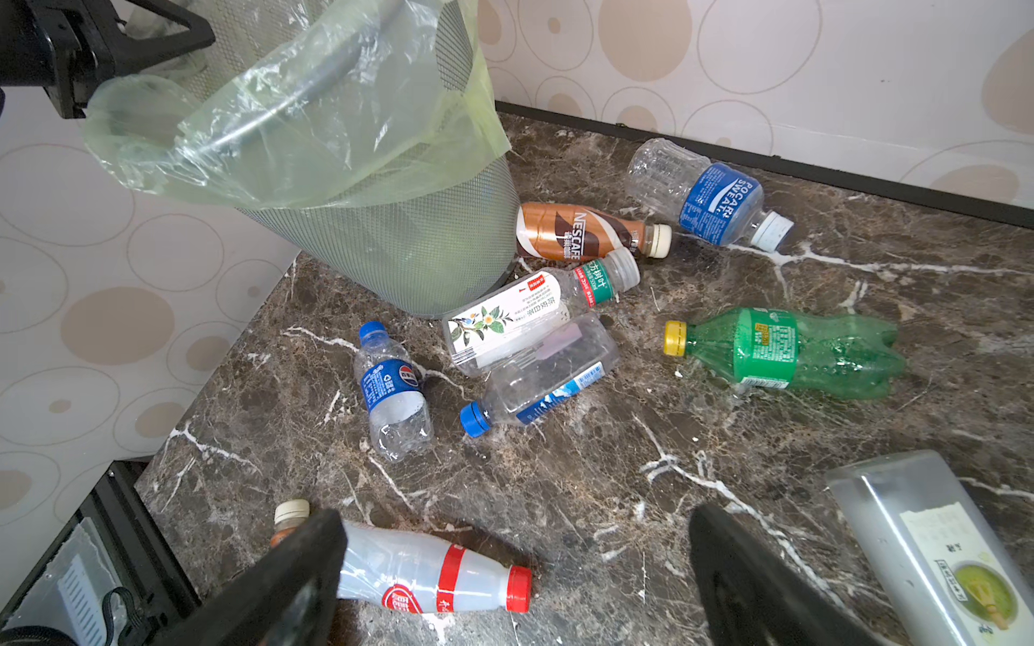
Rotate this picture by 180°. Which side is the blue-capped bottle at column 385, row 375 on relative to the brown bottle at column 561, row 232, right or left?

Right

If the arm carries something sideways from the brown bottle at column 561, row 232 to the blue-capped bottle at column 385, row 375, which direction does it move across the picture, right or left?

Left

